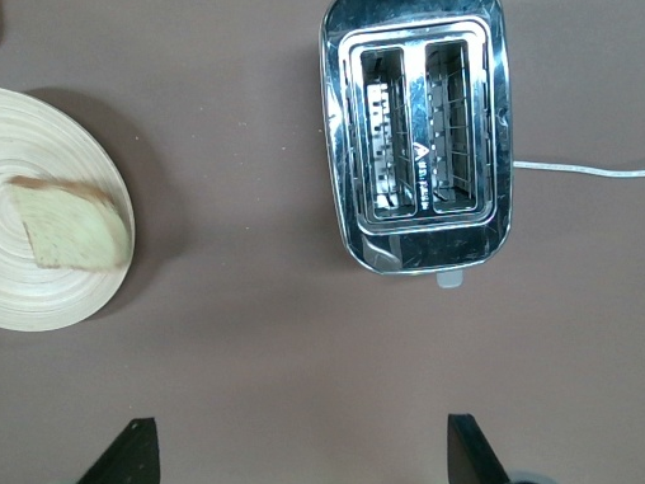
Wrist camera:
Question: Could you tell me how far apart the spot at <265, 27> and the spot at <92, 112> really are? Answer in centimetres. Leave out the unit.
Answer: 23.7

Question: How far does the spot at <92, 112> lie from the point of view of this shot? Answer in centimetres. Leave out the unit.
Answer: 60.6

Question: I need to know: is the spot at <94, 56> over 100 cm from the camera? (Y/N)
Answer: N

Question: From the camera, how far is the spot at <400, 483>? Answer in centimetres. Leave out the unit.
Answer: 67.9

